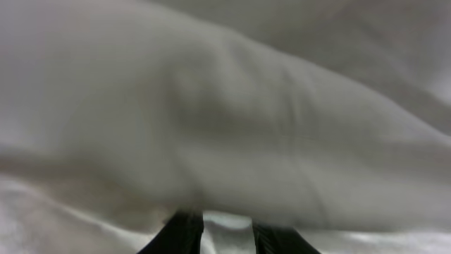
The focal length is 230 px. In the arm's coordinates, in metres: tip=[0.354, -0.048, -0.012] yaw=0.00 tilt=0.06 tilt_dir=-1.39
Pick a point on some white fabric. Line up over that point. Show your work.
White fabric: at (299, 161)
Going straight down, the gripper lands at: (225, 206)
Error right in the picture ≈ 0.028 m
Error up in the picture ≈ 0.023 m
Picture right, in the arm's axes = (cos(yaw), sin(yaw)) = (cos(0.00), sin(0.00)) = (1.000, 0.000)
Picture up, in the arm's axes = (-sin(yaw), cos(yaw)) = (0.000, 1.000)
Move = error right × picture right + error up × picture up = 0.028 × (1.000, 0.000) + 0.023 × (0.000, 1.000) = (0.028, 0.023) m
Target = tip + move = (0.354, -0.048) + (0.028, 0.023) = (0.382, -0.025) m
Length of the move = √(0.028² + 0.023²) = 0.036 m
Lined up before the move (within 0.02 m)? 0.036 ≥ 0.02, so no
